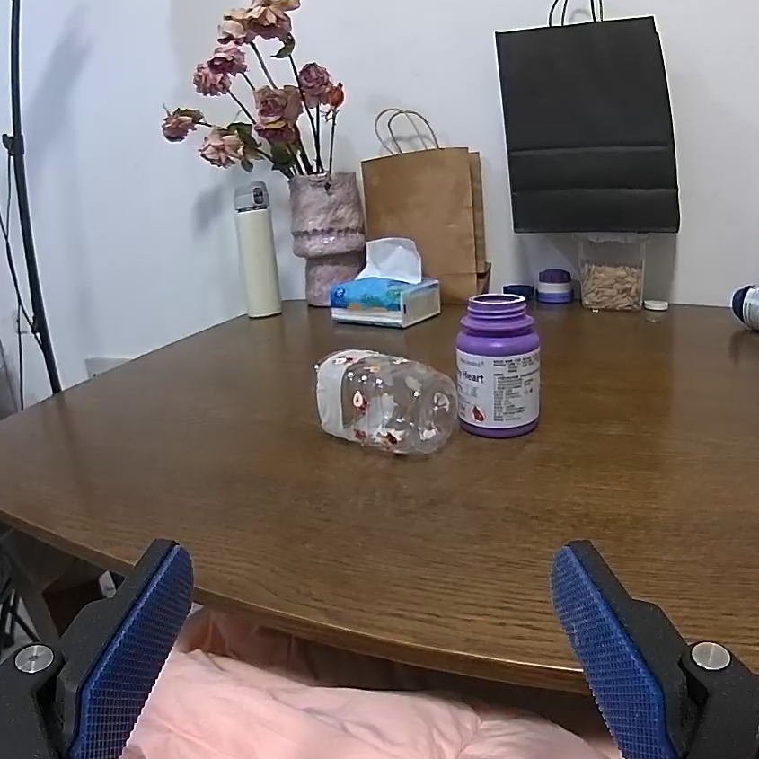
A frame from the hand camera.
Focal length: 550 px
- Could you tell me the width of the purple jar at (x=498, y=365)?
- around 61 mm
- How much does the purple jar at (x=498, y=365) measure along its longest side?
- around 103 mm
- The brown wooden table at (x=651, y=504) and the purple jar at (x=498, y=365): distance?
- around 143 mm
